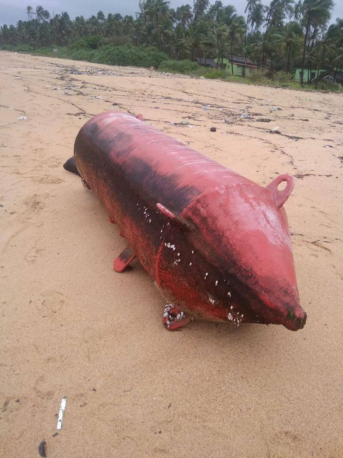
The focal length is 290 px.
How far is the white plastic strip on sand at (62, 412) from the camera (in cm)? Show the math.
Opposite edges: (64, 397), (58, 430)
True size ≈ 17.1 cm
Size in pixels = √((64 − 58)² + (430 − 397)²) = 34 px
Distance from the camera = focal length × true size / size in pixels = 290 × 17.1 / 34 = 145.9 cm
